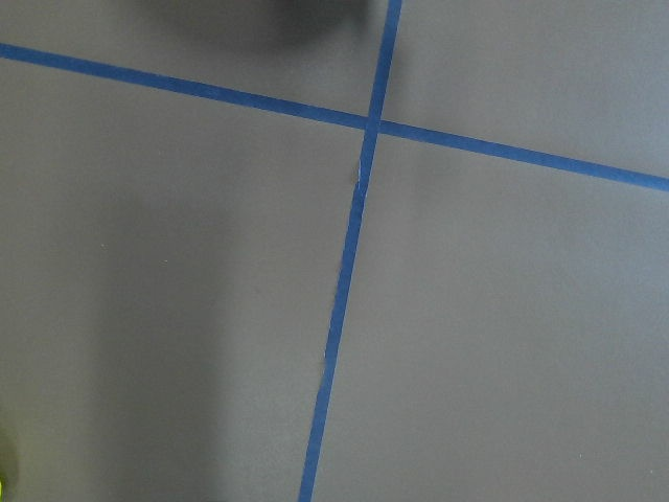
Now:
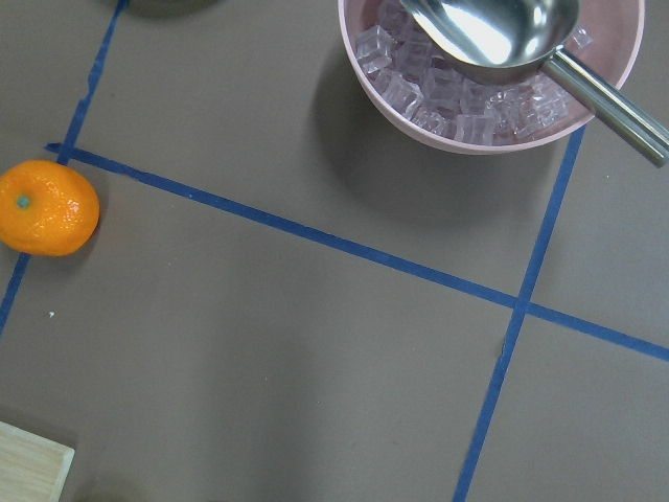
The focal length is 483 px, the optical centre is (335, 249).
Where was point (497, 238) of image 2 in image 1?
[337, 55]
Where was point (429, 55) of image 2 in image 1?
out of view
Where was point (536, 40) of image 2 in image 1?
out of view
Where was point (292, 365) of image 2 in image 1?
[131, 225]
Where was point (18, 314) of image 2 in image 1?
out of view
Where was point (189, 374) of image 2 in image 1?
[16, 253]
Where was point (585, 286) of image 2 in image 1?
[437, 95]
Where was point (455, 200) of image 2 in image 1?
[285, 17]
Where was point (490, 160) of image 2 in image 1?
out of view
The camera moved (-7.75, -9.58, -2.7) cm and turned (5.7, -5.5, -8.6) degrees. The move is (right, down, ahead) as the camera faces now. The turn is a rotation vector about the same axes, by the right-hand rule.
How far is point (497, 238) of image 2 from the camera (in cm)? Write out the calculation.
Same point in image 1: (337, 55)
Lens distortion: small
With the camera's turn undone = (337, 55) rotated by (-5.7, 5.5, 8.6) degrees = (407, 113)
Shift in y = 113 − 238 = -125 px
Pixels from centre = 113 − 249 = -136 px
Depth = (focal length × move down − pixels from centre × move ahead) / shift = (483 × (-9.58) − (-136) × (-2.7)) / (-125) = (-4627.14 − 367.2) / (-125) = -4994.34 / (-125) = 40.0 cm
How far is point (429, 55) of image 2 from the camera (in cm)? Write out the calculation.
Same point in image 1: out of view, so can't triangulate
Depth ≈ 35.9 cm
